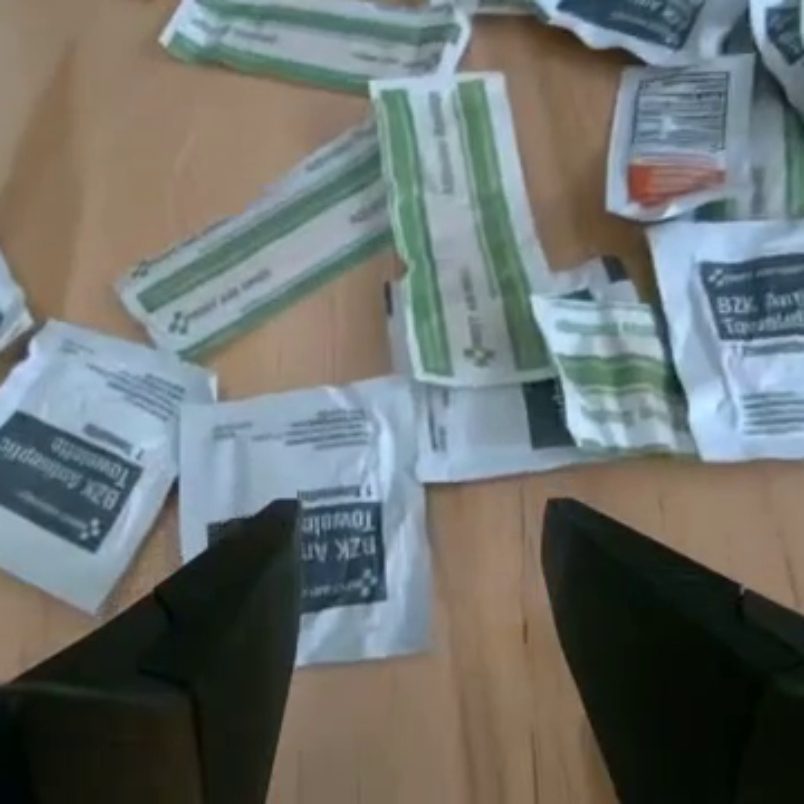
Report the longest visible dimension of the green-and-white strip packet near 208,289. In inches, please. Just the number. 2.7
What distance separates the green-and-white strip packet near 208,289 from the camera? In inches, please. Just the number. 6.9
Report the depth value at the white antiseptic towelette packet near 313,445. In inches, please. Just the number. 6.0
